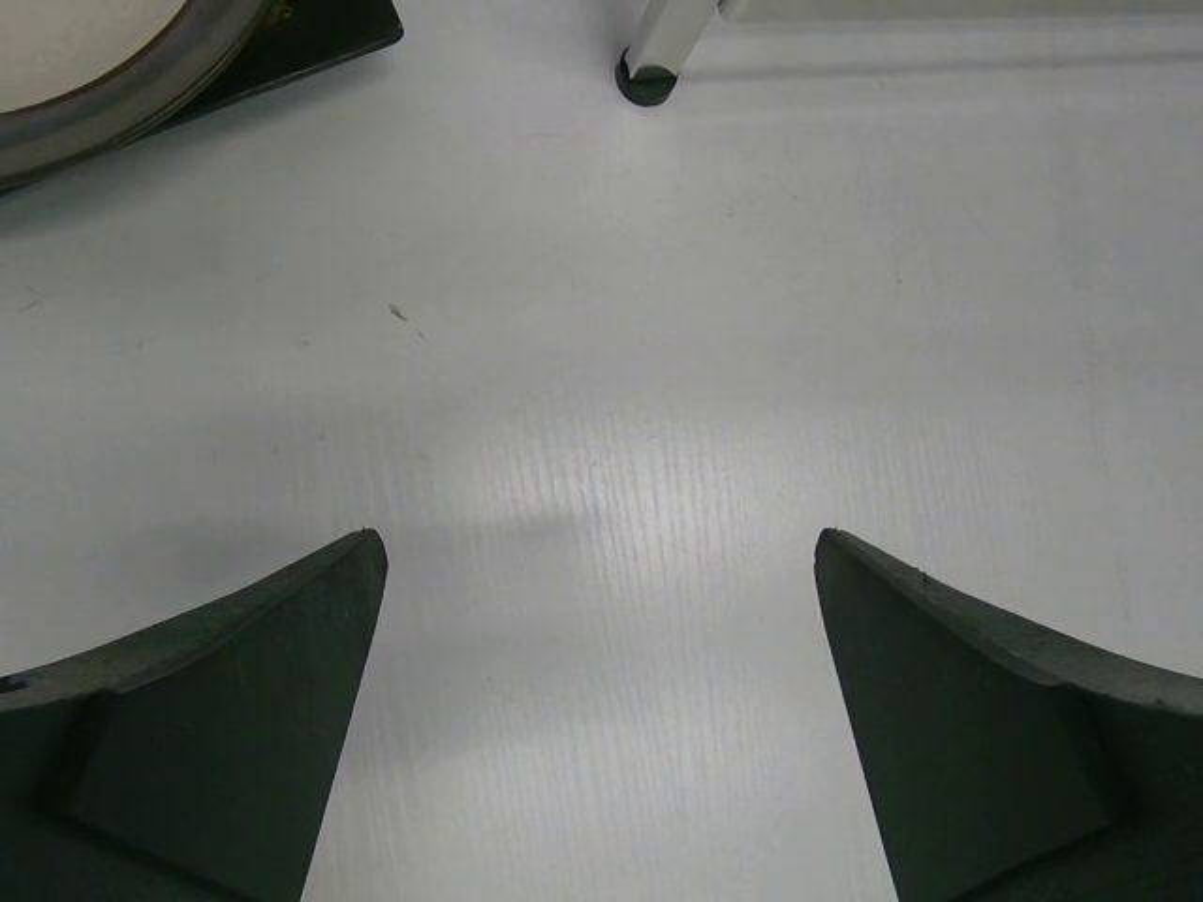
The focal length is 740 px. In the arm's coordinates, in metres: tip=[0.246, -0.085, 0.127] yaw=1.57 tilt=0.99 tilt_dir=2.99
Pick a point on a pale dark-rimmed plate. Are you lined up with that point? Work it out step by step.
Pale dark-rimmed plate: at (47, 136)
Where the gripper would land if it went straight down: (530, 537)
Gap right in the image ~ -0.141 m
Gap up in the image ~ 0.113 m
Image right, in the arm's axes = (cos(yaw), sin(yaw)) = (cos(1.57), sin(1.57)) = (0.001, 1.000)
Image up, in the arm's axes = (-sin(yaw), cos(yaw)) = (-1.000, 0.001)
Move = gap right * image right + gap up * image up = -0.141 * (0.001, 1.000) + 0.113 * (-1.000, 0.001) = (-0.113, -0.141) m
New position = tip + move = (0.246, -0.085) + (-0.113, -0.141) = (0.133, -0.226) m
Length of the move = sqrt((-0.113)**2 + (-0.141)**2) = 0.181 m
Lined up (within 0.02 m)? 0.181 >= 0.02, so no
